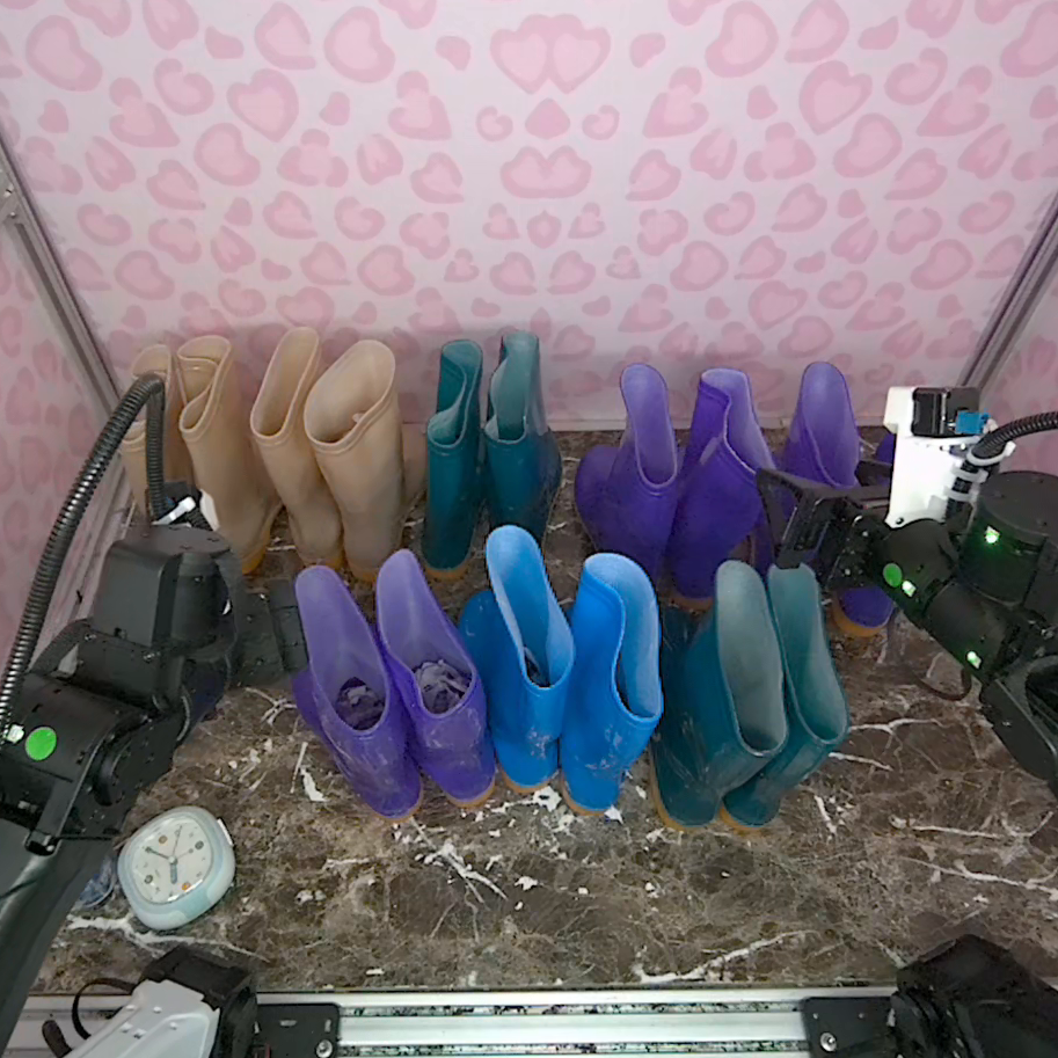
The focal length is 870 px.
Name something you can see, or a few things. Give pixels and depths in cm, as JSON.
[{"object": "teal boot lying in pile", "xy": [524, 465], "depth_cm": 87.3}, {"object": "purple boot shaft in pile", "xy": [728, 454], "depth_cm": 84.1}, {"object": "beige boot with paper stuffing", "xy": [351, 405], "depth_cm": 94.2}, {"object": "teal boot standing at back", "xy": [452, 483], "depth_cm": 90.8}, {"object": "mint alarm clock", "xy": [175, 867], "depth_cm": 83.0}]
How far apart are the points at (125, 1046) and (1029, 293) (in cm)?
119.7
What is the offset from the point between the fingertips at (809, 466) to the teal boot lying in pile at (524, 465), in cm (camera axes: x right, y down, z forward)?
-21.1, -1.0, 21.0
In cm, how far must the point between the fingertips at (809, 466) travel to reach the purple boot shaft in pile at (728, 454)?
18.0
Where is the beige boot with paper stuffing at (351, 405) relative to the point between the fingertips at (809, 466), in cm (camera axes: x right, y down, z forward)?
-39.6, -7.8, 27.9
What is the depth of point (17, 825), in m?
0.403
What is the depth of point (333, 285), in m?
1.098
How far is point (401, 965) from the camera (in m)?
0.797
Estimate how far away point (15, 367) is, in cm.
102.2
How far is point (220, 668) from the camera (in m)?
0.546
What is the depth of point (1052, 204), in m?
1.007
